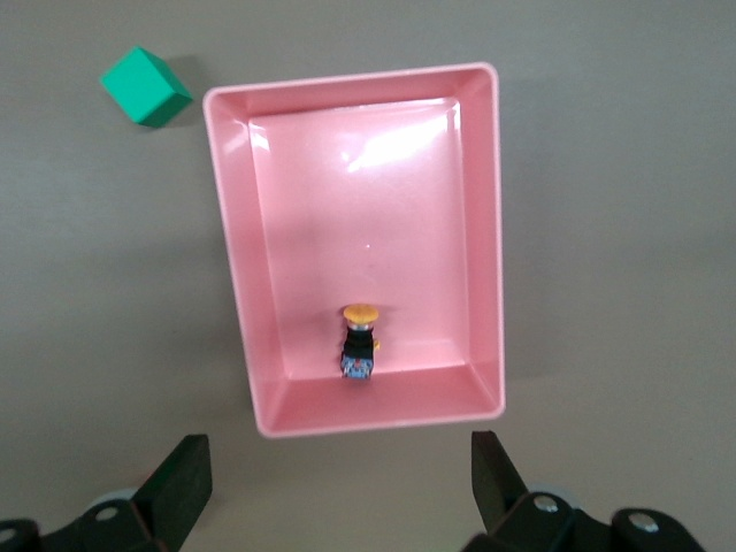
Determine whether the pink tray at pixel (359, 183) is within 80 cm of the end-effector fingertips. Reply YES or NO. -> YES
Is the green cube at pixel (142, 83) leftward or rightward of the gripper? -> left
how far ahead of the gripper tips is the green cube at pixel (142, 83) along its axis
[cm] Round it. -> 27
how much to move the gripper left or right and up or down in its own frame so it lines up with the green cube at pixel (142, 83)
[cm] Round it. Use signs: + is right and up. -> [-19, 21]
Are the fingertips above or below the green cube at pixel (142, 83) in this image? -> below
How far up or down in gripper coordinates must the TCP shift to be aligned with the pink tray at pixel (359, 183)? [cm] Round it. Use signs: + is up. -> 12
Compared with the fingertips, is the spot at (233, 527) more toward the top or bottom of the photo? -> bottom
